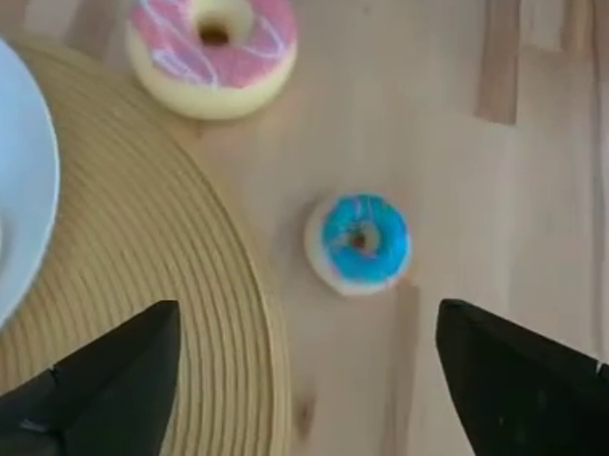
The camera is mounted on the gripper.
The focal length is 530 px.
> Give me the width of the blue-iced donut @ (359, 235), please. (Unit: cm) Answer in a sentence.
The breadth of the blue-iced donut @ (359, 235) is about 4.7 cm.
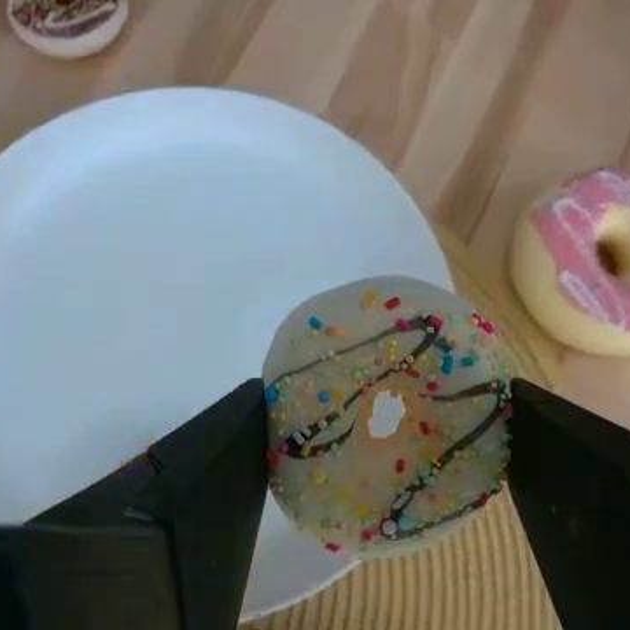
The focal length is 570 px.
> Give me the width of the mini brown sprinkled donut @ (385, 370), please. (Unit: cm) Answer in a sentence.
The breadth of the mini brown sprinkled donut @ (385, 370) is about 4.1 cm.
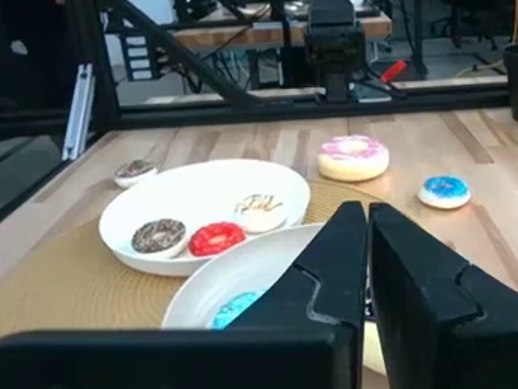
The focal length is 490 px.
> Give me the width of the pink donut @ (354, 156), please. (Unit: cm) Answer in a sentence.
The breadth of the pink donut @ (354, 156) is about 7.7 cm.
